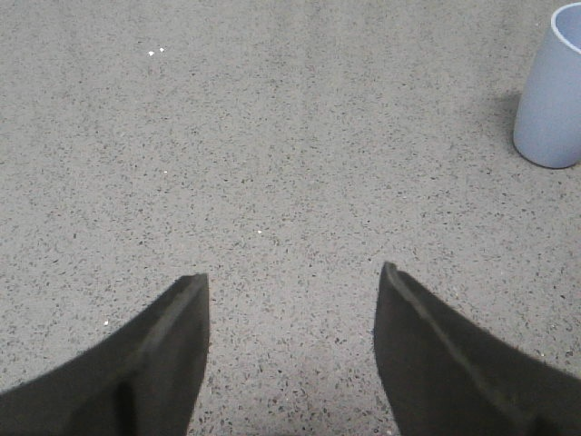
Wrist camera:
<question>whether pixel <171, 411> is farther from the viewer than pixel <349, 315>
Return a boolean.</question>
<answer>False</answer>
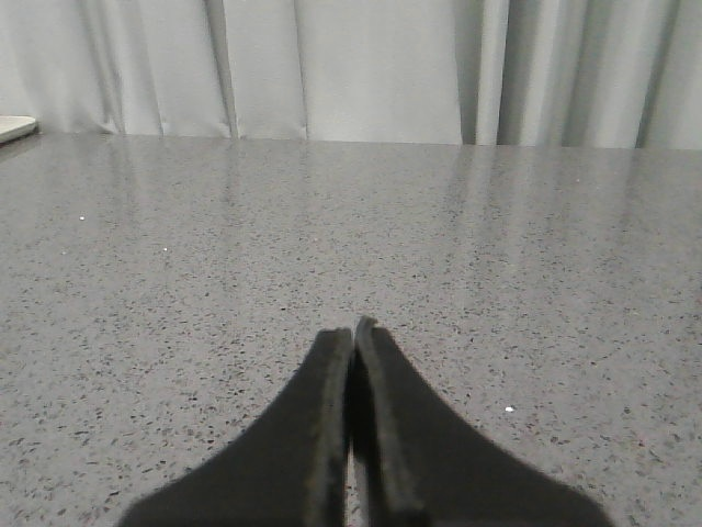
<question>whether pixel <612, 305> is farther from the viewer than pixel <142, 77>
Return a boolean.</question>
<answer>False</answer>
